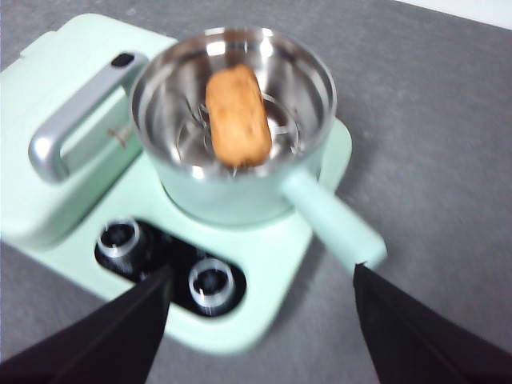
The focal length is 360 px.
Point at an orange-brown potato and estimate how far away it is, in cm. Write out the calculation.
Location: (237, 115)
Opposite edges: (210, 121), (266, 111)
Size in pixels = √((266 - 210)² + (121 - 111)²) = 57 px
True size ≈ 4.4 cm
Depth = focal length · true size / size in pixels = 360 · 4.4 / 57 = 27.8 cm
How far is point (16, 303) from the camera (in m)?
0.335
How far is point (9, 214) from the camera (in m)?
0.283
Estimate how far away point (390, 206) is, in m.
0.384
